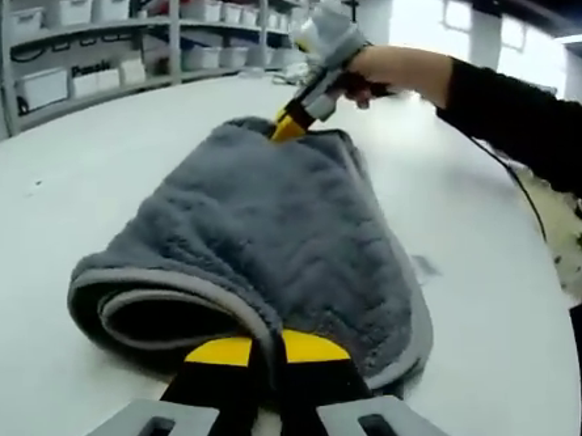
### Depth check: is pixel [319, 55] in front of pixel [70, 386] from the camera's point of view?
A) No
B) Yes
A

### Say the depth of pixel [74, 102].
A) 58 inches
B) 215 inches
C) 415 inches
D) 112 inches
A

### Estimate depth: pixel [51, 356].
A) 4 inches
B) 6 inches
A

